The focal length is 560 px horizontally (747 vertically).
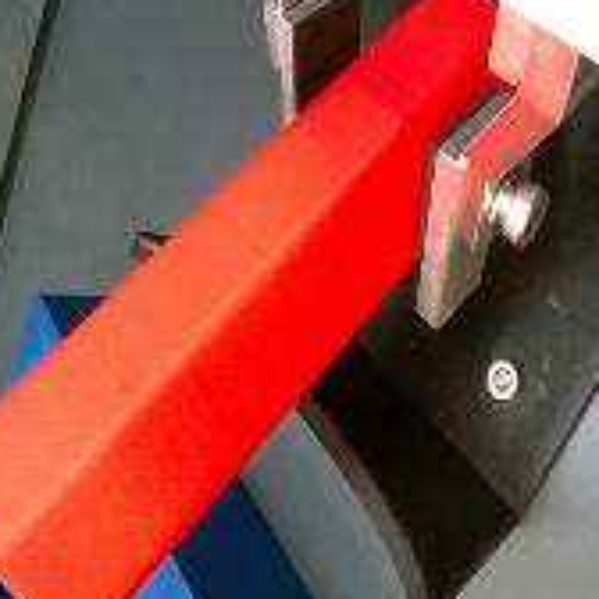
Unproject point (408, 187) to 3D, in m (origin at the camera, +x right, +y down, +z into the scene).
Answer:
(0.026, -0.020, 0.132)

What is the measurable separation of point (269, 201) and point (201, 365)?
0.03m

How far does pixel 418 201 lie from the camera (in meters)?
0.14

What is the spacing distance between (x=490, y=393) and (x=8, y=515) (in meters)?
0.14

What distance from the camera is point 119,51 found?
1.010ft

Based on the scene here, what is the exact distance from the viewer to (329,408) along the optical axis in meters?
0.16

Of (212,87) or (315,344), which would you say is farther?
(212,87)

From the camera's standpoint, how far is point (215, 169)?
264mm

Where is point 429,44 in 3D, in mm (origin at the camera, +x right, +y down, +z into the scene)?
(33, -48, 140)

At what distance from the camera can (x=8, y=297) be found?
375mm

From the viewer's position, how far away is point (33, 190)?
1.176 feet

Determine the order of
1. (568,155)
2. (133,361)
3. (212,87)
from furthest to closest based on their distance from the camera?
(212,87), (568,155), (133,361)

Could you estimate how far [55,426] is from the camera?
0.326 feet

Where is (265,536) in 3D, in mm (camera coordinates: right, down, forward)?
(-14, 76, 236)

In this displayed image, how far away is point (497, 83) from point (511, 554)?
11.3 cm

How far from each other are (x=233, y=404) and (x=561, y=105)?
0.256 feet

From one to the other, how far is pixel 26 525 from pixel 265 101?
0.18 meters

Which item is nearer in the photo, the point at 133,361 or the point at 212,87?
the point at 133,361

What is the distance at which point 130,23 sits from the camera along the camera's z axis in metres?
0.30

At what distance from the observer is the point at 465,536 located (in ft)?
0.47

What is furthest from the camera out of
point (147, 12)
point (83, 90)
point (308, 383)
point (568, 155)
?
point (83, 90)

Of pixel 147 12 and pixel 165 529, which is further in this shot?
pixel 147 12

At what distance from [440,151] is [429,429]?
87 mm
